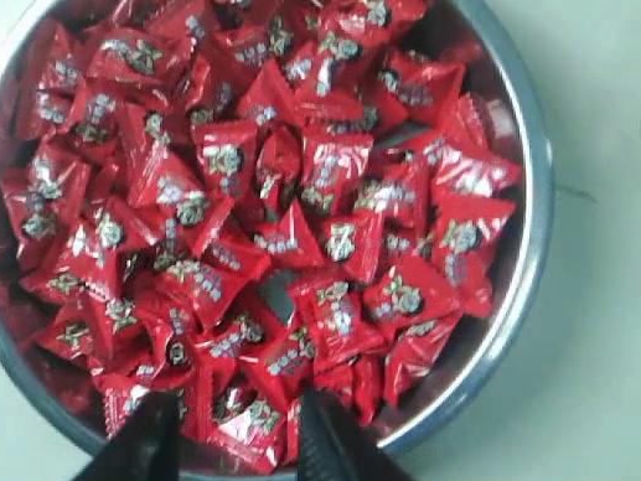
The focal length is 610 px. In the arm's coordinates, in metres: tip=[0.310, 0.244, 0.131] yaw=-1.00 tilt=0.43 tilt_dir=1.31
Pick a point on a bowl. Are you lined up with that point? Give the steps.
Bowl: at (533, 248)
Spot straight below the gripper: (329, 341)
Offset right in the image ≈ 0.069 m
Offset up in the image ≈ 0.038 m
Image right, in the arm's axes = (cos(yaw), sin(yaw)) = (cos(-1.00), sin(-1.00)) = (0.540, -0.841)
Image up, in the arm's axes = (-sin(yaw), cos(yaw)) = (0.841, 0.540)
Move = offset right · image right + offset up · image up = 0.069 · (0.540, -0.841) + 0.038 · (0.841, 0.540) = (0.069, -0.038) m
Goal = tip + move = (0.310, 0.244) + (0.069, -0.038) = (0.379, 0.206) m
Length of the move = √(0.069² + (-0.038)²) = 0.079 m
Lined up (within 0.02 m)? 0.079 ≥ 0.02, so no
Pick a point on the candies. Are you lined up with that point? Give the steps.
Candies: at (256, 212)
Spot straight below the gripper: (329, 341)
Offset right in the image ≈ -0.036 m
Offset up in the image ≈ 0.052 m
Image right, in the arm's axes = (cos(yaw), sin(yaw)) = (cos(-1.00), sin(-1.00)) = (0.540, -0.841)
Image up, in the arm's axes = (-sin(yaw), cos(yaw)) = (0.841, 0.540)
Move = offset right · image right + offset up · image up = -0.036 · (0.540, -0.841) + 0.052 · (0.841, 0.540) = (0.024, 0.058) m
Goal = tip + move = (0.310, 0.244) + (0.024, 0.058) = (0.334, 0.302) m
Length of the move = √(0.024² + 0.058²) = 0.063 m
Lined up (within 0.02 m)? 0.063 ≥ 0.02, so no
